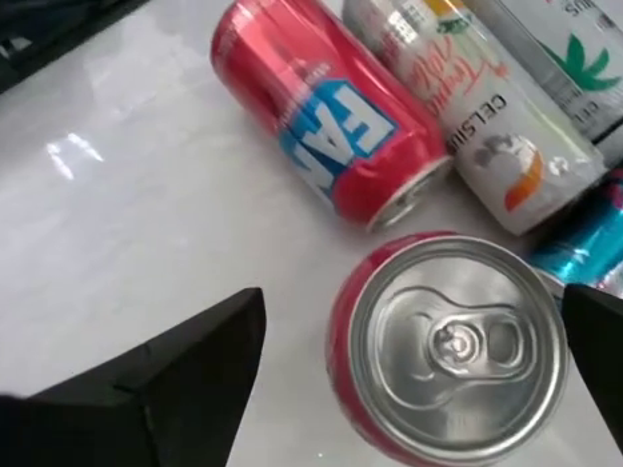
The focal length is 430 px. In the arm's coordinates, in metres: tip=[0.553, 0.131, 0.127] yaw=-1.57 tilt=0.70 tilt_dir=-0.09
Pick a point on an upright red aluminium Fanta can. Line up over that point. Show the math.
Upright red aluminium Fanta can: pixel (450, 350)
Spot straight below the gripper: (411, 314)
Gap right in the picture ≈ 0.009 m
Gap up in the picture ≈ -0.008 m
Picture right, in the arm's axes = (cos(yaw), sin(yaw)) = (cos(-1.57), sin(-1.57)) = (0.001, -1.000)
Picture up, in the arm's axes = (-sin(yaw), cos(yaw)) = (1.000, 0.001)
Move = gap right × picture right + gap up × picture up = 0.009 × (0.001, -1.000) + (-0.008) × (1.000, 0.001) = (-0.008, -0.009) m
Target = tip + move = (0.553, 0.131) + (-0.008, -0.009) = (0.545, 0.122) m
Length of the move = √((-0.008)² + (-0.009)²) = 0.012 m
Lined up already (within 0.02 m)? 0.012 < 0.02, so yes
